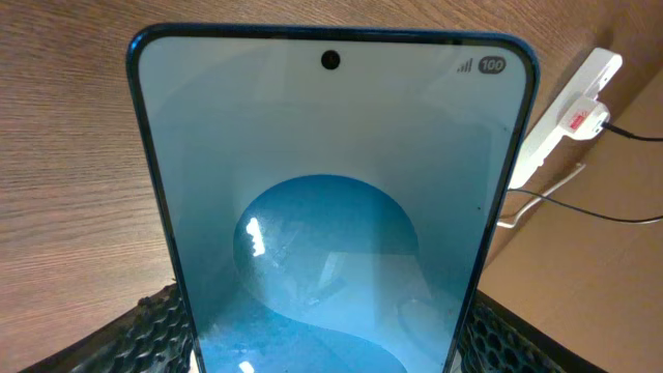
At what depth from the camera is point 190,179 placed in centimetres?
6.5

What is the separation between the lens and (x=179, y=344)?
87 millimetres

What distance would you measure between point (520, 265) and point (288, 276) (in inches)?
35.24

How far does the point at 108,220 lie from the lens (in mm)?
188

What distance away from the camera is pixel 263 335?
3.30 inches

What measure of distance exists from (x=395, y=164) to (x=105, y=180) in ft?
0.559

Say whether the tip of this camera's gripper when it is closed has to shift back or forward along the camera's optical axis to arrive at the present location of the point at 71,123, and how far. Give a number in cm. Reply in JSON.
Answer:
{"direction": "forward", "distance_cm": 5.3}

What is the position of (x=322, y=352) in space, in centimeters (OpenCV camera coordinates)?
(-0.3, 4.3, 8.7)

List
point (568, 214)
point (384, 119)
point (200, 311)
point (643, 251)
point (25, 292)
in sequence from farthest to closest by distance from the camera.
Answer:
1. point (568, 214)
2. point (643, 251)
3. point (25, 292)
4. point (200, 311)
5. point (384, 119)

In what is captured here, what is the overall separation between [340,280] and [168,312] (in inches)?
1.74

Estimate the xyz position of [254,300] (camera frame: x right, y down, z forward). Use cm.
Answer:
(-1.8, 2.7, 7.8)

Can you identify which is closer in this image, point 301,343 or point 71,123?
point 301,343

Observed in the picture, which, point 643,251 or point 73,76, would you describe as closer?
point 73,76

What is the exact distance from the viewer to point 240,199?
67mm

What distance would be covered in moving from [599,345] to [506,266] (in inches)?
9.09

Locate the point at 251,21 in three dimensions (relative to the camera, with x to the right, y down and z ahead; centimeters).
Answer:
(-4.0, -8.2, 16.5)

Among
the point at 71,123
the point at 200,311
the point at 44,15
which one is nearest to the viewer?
the point at 200,311

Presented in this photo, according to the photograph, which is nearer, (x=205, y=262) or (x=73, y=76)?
(x=205, y=262)

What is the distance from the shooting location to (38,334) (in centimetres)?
21.0

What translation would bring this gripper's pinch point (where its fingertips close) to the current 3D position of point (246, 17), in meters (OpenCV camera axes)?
(-0.041, -0.116, 0.067)

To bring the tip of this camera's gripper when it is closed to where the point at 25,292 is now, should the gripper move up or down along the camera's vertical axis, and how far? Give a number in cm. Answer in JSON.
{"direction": "down", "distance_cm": 2.5}

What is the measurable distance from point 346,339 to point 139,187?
0.156 metres

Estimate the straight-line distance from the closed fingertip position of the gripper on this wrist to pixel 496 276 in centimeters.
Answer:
89.2

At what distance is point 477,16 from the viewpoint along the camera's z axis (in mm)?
253

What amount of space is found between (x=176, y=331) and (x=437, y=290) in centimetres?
6.6

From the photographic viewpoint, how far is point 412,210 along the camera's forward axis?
0.068m

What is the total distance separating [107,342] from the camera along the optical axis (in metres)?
0.066
